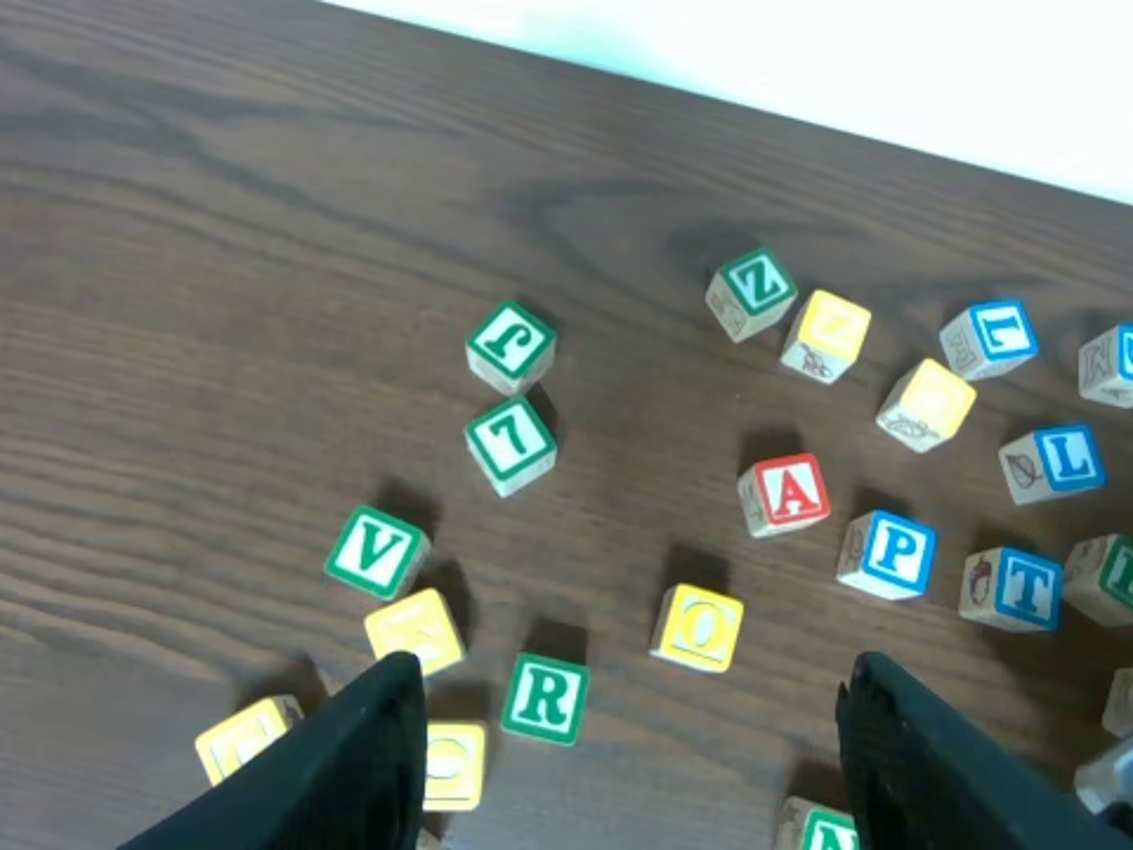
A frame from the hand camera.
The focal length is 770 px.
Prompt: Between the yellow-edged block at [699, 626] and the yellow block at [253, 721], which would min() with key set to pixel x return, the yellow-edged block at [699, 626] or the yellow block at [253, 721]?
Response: the yellow block

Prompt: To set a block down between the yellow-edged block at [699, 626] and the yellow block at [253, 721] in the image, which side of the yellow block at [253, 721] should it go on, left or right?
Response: right

